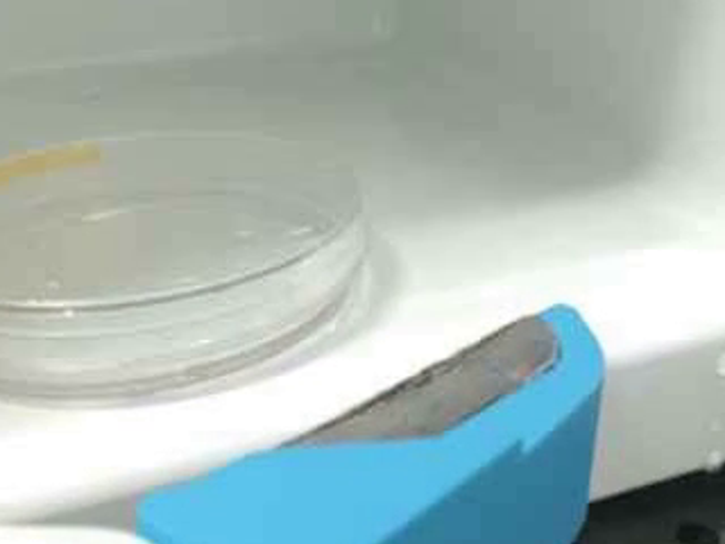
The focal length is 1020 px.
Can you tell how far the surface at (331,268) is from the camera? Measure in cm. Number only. 22.2
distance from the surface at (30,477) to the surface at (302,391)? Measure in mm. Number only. 47
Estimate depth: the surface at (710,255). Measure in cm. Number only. 22.2
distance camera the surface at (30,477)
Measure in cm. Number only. 16.8
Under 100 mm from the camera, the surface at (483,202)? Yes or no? No
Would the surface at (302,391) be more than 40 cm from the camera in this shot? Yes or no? No
